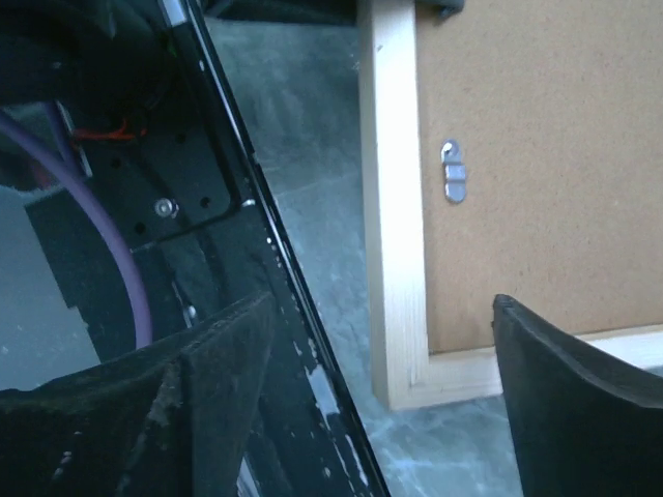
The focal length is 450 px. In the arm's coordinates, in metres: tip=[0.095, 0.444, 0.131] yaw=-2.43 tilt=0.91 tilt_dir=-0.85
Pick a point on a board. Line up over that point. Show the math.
Board: at (624, 155)
Going straight down, the gripper lands at: (391, 286)
Offset right in the picture ≈ 0.125 m
Offset up in the picture ≈ 0.071 m
Picture right, in the arm's axes = (cos(yaw), sin(yaw)) = (cos(-2.43), sin(-2.43)) = (-0.757, -0.653)
Picture up, in the arm's axes = (-sin(yaw), cos(yaw)) = (0.653, -0.757)
Move = offset right × picture right + offset up × picture up = 0.125 × (-0.757, -0.653) + 0.071 × (0.653, -0.757) = (-0.048, -0.135) m
Target = tip + move = (0.095, 0.444) + (-0.048, -0.135) = (0.047, 0.309) m
Distance to move = √((-0.048)² + (-0.135)²) = 0.143 m
Lined up to begin with (within 0.02 m)? 0.143 ≥ 0.02, so no
